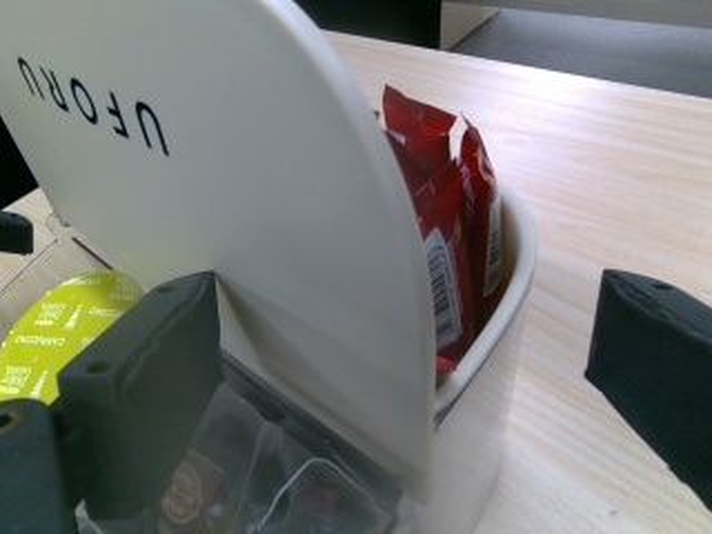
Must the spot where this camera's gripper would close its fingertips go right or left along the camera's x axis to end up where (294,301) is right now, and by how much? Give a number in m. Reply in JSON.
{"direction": "left", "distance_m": 0.022}

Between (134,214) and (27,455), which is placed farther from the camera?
(134,214)

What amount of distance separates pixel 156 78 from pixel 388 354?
0.061 metres

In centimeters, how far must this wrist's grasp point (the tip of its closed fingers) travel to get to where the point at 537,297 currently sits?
18.0

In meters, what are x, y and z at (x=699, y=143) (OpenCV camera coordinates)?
(0.238, -0.086, 0.328)

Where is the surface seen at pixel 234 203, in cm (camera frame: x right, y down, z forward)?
(-2.2, -1.1, 8.7)

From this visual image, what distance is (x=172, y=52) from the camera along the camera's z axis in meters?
0.075

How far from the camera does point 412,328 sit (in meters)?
0.072

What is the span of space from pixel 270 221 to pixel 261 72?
0.084ft

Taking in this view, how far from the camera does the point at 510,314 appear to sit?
0.103 metres

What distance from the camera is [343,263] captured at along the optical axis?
75mm

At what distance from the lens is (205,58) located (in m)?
0.070

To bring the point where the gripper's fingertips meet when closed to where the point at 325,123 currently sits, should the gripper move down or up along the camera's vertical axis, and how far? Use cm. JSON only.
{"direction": "up", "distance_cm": 2.5}

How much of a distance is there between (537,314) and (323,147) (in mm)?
225

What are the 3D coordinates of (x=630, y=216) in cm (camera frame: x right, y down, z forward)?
(17.0, -3.1, 29.5)

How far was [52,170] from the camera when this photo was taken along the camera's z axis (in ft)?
0.471

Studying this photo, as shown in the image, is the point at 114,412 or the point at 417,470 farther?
the point at 417,470

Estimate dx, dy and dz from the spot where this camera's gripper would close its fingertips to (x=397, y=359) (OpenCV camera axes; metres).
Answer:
(-0.004, 0.009, -0.033)

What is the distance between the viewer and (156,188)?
10.5 centimetres

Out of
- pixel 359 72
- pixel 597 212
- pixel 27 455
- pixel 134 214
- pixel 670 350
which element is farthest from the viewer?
pixel 359 72

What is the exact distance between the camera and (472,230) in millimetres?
114

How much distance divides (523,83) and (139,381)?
1.422ft

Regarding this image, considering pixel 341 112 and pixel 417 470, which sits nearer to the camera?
pixel 341 112

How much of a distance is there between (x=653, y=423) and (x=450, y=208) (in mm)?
55

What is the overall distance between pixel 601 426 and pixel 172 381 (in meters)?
0.205

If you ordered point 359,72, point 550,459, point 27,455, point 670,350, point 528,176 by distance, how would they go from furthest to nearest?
point 359,72, point 528,176, point 550,459, point 670,350, point 27,455

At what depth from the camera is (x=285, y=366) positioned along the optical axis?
11.0cm
